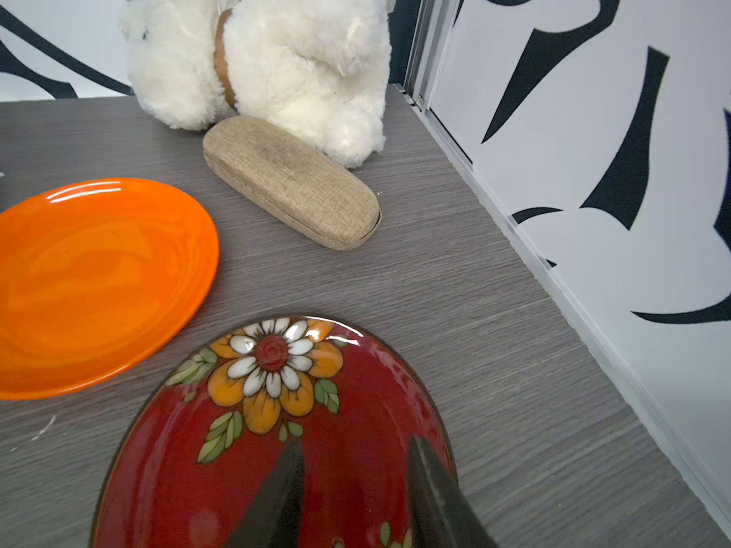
- the depth at the orange plate at 73,284?
- 198 mm.
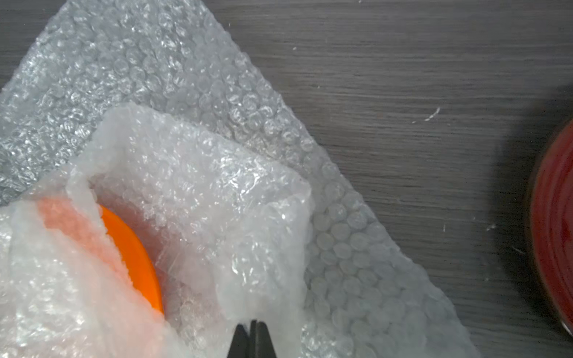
- the depth at point 71,27?
- 156 mm.
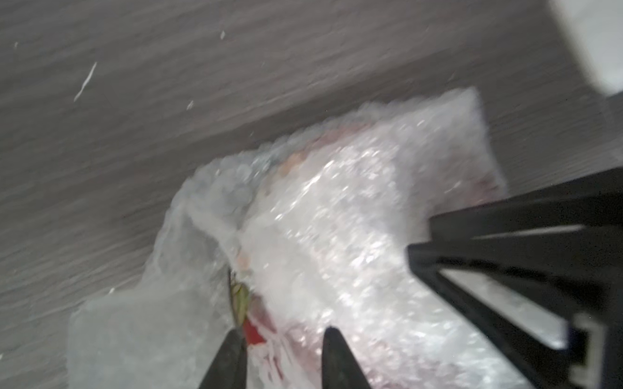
- the depth at point 357,129?
- 158 mm.
